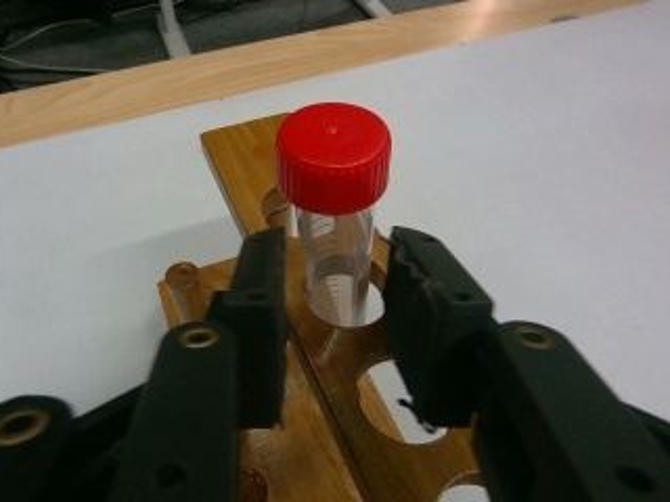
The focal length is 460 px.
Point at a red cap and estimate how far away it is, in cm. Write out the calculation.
Location: (333, 137)
Endpoints: (333, 103), (333, 214)
Apparent span = 214 - 103 = 111 px
True span ≈ 1.8 cm
Depth = focal length × true span / apparent span = 460 × 1.8 / 111 = 7.5 cm
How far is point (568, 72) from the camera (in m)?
0.337
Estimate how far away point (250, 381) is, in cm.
7.8
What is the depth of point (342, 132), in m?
0.071
